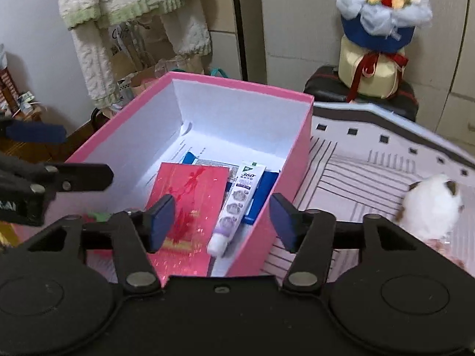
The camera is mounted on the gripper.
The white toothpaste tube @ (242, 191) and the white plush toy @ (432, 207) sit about 210 millimetres from each other.
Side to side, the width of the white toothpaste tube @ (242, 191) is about 24 millimetres.
